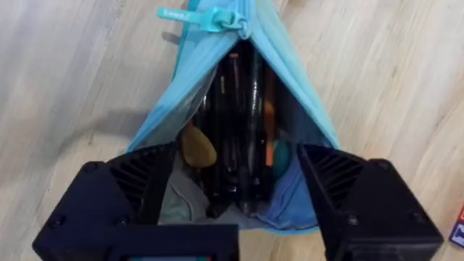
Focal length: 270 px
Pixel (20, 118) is 0 millimeters above the table.
